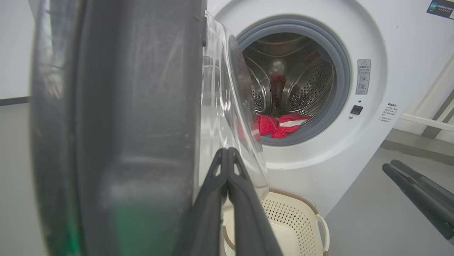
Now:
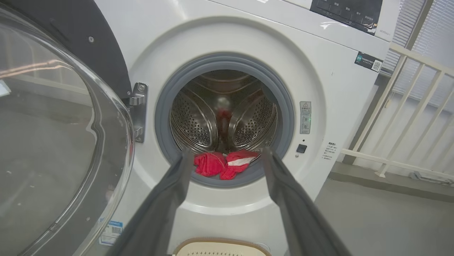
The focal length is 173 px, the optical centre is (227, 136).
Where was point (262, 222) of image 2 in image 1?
[310, 178]
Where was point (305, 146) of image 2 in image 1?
[360, 107]
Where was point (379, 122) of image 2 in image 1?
out of view
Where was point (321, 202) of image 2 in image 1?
[384, 174]
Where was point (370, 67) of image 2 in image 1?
[448, 15]
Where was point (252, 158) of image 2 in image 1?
[303, 121]
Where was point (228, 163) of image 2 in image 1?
[280, 124]
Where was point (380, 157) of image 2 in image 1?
out of view
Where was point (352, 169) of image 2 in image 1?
[432, 143]
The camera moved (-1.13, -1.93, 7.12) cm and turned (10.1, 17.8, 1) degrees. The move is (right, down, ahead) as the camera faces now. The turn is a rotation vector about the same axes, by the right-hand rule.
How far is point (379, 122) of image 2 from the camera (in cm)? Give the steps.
In image 1: out of view, so can't triangulate
Depth by eye ~ 146.7 cm
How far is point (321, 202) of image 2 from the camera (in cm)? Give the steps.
In image 1: (384, 174)
Lens distortion: too large to triangulate
Depth by eye ~ 109.2 cm
